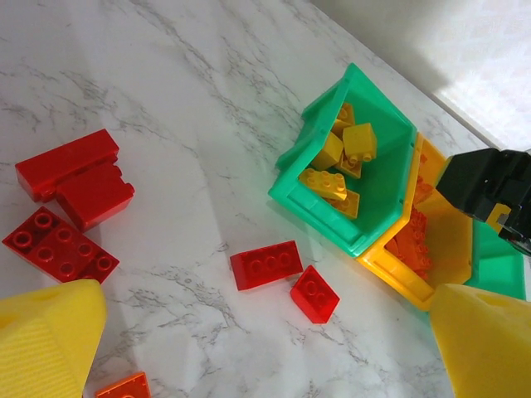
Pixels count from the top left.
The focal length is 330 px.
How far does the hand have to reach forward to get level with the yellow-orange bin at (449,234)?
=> 27.0 centimeters
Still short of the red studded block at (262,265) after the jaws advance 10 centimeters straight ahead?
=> yes
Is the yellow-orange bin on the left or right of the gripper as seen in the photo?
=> right
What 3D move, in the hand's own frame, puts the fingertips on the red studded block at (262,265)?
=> 0.5 centimeters left, 12.3 centimeters down, 15.5 centimeters forward
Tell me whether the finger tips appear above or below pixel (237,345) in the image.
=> above
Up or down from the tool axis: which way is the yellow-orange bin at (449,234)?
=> down
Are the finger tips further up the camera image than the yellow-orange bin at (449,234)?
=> no
